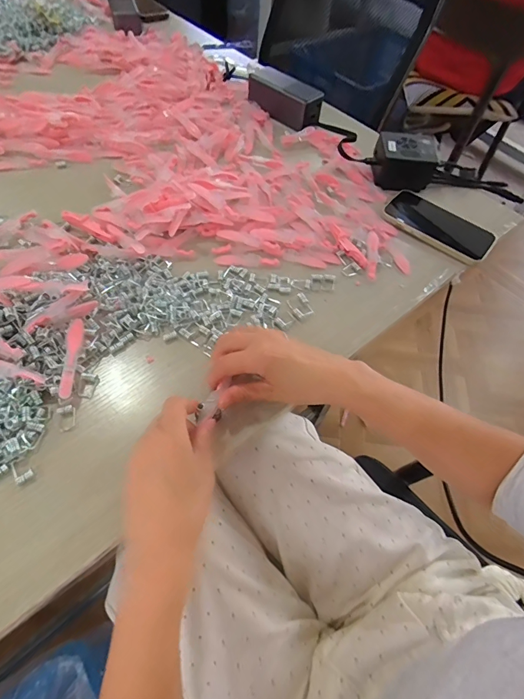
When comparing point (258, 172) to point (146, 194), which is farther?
point (258, 172)

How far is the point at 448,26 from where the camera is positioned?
4.015 feet

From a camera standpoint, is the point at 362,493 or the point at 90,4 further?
the point at 90,4

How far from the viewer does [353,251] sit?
470 mm

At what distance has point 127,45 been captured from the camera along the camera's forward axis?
2.243 ft

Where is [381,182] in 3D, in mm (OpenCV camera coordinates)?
(173, -241, 549)

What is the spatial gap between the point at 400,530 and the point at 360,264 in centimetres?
31.2

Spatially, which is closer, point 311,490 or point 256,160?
point 311,490

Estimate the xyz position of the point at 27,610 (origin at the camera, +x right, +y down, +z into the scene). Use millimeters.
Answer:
(-170, 188, 275)

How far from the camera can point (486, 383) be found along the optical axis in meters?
1.23

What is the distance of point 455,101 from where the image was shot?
1.26 metres

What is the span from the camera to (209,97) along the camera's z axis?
0.63 metres

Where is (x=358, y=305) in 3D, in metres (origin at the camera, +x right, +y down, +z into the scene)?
(0.111, -0.051, 0.439)

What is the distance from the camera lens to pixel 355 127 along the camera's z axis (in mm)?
641

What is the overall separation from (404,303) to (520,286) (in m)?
1.29

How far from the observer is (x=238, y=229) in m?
0.48

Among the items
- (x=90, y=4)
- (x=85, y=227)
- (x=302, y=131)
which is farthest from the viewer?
(x=90, y=4)

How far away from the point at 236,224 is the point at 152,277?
0.414ft

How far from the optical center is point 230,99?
0.65 metres

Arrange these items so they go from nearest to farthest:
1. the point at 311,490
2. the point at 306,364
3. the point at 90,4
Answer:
the point at 306,364
the point at 311,490
the point at 90,4

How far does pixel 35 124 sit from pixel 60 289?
0.32 meters

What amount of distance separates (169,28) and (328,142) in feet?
1.73

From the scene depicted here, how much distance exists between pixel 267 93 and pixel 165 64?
0.21 meters
